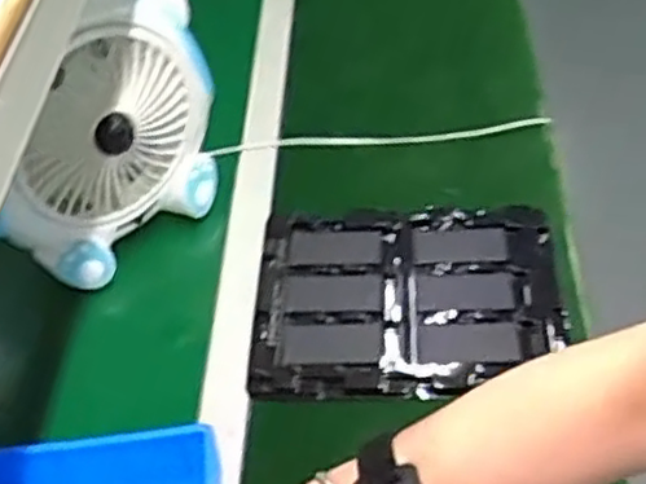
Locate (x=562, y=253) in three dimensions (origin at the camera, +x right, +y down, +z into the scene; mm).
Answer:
(236, 11, 875)

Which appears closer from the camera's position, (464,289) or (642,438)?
(642,438)

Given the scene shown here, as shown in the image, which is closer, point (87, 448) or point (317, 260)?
point (87, 448)

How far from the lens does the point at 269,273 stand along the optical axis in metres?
0.893

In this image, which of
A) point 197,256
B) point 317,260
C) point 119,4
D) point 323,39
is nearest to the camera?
point 119,4

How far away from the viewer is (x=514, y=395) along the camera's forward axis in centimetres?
46.0

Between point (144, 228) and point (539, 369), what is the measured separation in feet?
1.914

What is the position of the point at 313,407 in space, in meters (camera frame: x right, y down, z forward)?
(-0.008, 0.144, 0.779)

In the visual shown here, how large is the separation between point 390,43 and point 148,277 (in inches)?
23.70

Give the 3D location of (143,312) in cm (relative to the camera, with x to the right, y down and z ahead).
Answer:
(-19.7, 7.7, 97.7)

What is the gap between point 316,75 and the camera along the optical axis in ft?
4.398

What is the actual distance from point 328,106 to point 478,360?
0.685 metres

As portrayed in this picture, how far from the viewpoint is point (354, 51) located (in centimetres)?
133.1

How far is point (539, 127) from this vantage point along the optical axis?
1.032 m

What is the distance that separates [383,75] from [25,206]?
0.736 m

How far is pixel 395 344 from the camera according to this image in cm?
80.6

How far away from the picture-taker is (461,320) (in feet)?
2.714

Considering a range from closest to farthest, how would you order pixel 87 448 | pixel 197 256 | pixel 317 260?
pixel 87 448, pixel 317 260, pixel 197 256

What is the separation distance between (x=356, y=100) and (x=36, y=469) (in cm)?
87.0

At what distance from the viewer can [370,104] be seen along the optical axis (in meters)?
1.412

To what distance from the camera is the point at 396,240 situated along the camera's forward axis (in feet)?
2.997

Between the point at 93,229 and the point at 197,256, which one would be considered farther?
the point at 197,256

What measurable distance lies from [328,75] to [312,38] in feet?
0.208
